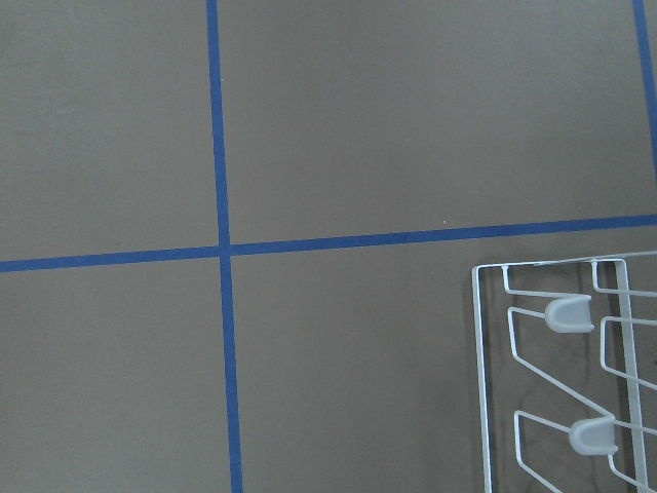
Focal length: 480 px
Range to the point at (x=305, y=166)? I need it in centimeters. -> The camera is 44.1 cm from the point at (x=305, y=166).
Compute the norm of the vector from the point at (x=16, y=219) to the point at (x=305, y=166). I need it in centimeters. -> ~27.4 cm
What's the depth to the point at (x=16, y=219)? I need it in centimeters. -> 44.4 cm.
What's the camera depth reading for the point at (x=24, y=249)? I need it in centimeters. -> 44.2 cm from the camera.
